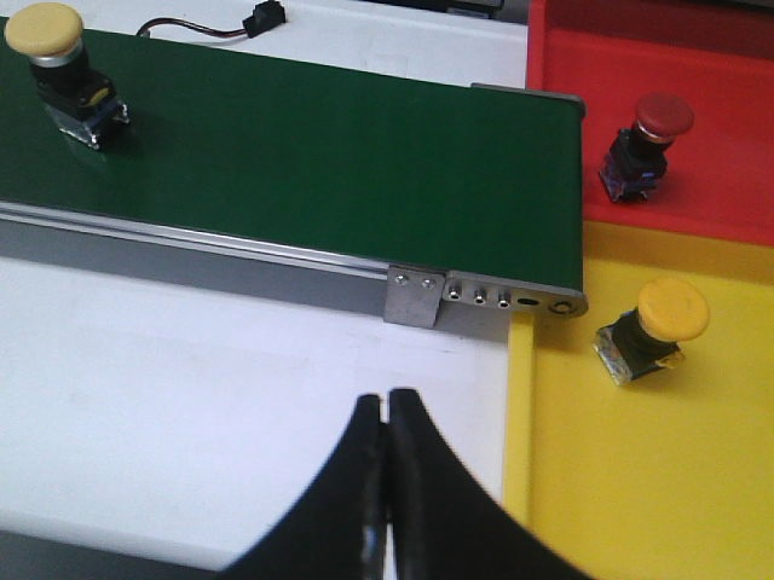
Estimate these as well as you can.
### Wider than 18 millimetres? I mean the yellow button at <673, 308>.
Yes

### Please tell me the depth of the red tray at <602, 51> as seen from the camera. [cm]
Approximately 54.0 centimetres

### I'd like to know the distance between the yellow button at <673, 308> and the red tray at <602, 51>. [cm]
Approximately 30.9 centimetres

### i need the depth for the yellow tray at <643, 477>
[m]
Approximately 0.350 metres

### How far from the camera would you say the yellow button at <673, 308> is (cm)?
Approximately 32.6 centimetres

